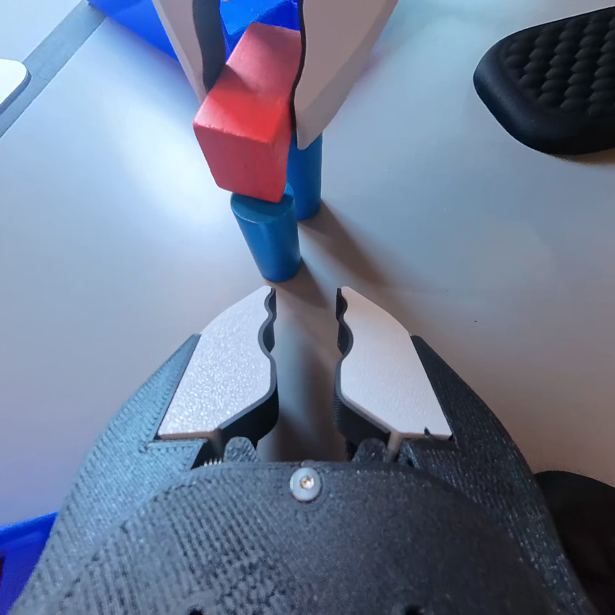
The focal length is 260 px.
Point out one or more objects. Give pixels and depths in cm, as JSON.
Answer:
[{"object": "blue bin", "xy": [133, 23], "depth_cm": 25.8}, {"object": "desk", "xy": [432, 249], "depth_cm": 17.4}]

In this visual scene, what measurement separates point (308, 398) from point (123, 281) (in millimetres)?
147

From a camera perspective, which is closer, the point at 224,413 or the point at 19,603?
the point at 19,603

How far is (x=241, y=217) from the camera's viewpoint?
11.6 cm

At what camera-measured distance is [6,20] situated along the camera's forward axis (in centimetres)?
29.1

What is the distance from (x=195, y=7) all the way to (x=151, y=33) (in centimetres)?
26.8

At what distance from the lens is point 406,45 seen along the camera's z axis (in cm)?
24.7

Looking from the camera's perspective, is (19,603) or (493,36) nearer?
(19,603)

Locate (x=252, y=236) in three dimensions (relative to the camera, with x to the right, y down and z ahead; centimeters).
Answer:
(-2.7, -3.5, 12.6)

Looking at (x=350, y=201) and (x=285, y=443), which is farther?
(x=350, y=201)

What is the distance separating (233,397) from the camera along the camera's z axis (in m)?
0.071

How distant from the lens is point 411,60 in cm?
23.9

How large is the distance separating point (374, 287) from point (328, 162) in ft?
0.366

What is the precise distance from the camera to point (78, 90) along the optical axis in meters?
0.245

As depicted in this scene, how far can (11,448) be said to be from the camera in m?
0.143

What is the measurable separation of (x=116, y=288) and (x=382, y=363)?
0.594 feet

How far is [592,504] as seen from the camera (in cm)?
11.1

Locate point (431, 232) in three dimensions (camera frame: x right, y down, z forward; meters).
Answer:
(0.086, -0.052, 0.178)
